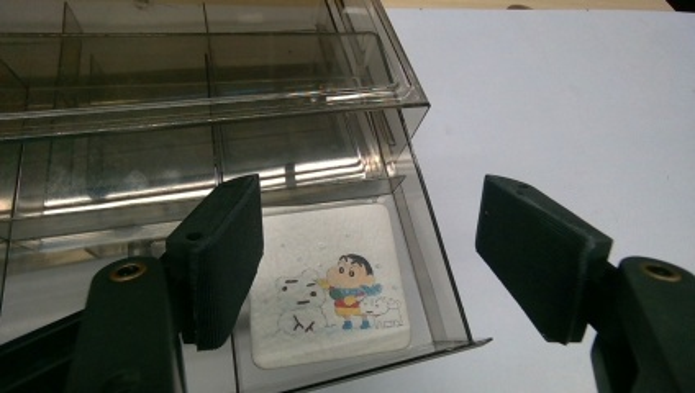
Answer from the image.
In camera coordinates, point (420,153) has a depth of 251 mm.
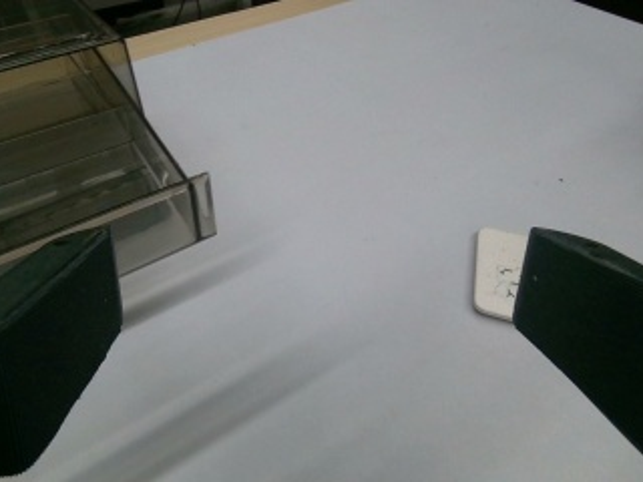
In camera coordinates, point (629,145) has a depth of 313 mm.
